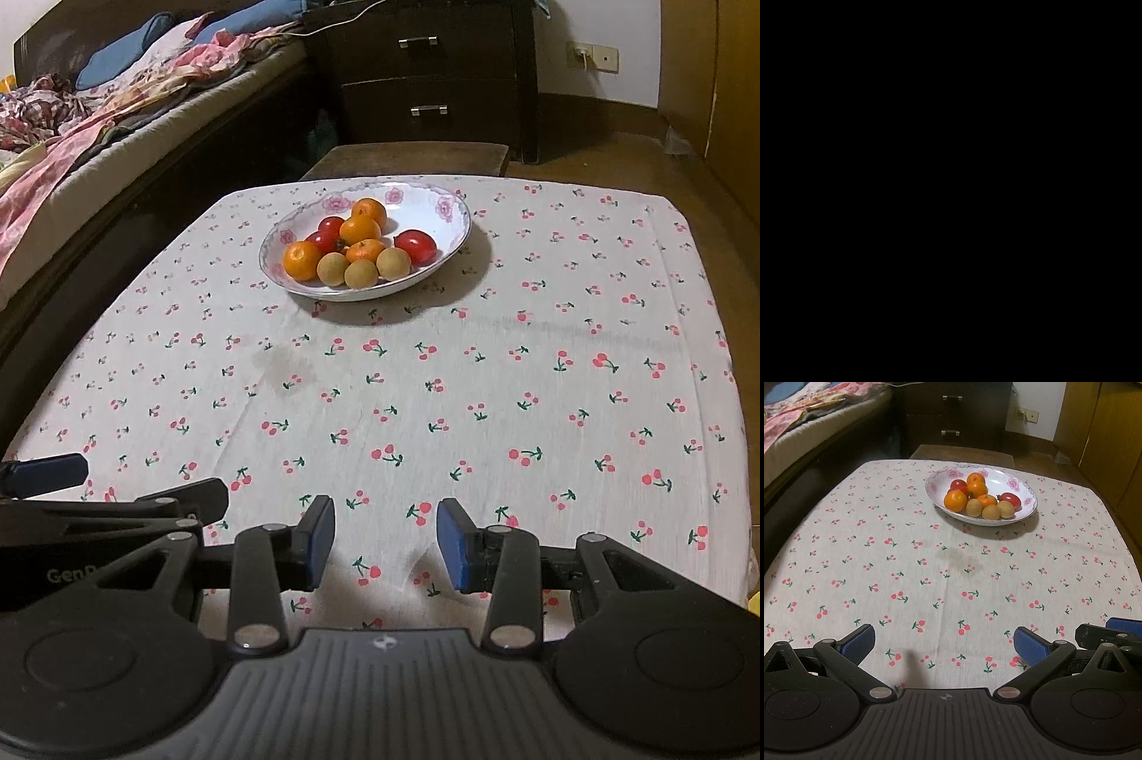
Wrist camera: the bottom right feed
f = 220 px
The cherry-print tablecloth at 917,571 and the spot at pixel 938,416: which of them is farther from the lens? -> The spot at pixel 938,416 lies farther out.
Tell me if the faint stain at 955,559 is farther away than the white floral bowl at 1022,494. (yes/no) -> No
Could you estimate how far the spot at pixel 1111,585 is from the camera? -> That's 27.2 cm.
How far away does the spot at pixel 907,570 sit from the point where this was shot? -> 26.6 cm, roughly.
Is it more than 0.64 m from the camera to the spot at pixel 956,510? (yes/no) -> No
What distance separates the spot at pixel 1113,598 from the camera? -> Close to 25.7 cm.
